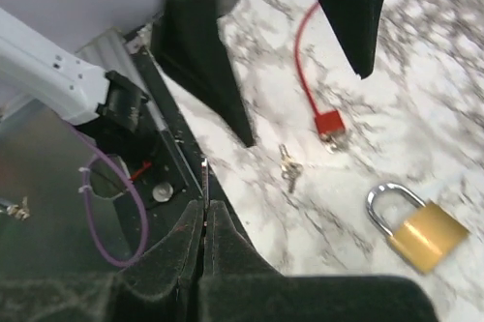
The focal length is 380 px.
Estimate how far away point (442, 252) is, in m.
0.384
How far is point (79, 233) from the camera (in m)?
0.564
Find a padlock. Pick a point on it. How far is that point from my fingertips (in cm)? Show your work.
Where the fingertips would meet: at (208, 210), depth ≈ 14.9 cm
Padlock: at (427, 237), depth ≈ 39.4 cm
Forward = object depth - fingertip depth = 39.4 - 14.9 = 24.5 cm
Right of the fingertips ≈ 21.8 cm
Down from the fingertips ≈ 6.2 cm
Total distance = √(forward² + right² + down²) = √(24.5² + 21.8² + 6.2²) = 33.4 cm
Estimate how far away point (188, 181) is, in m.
0.542
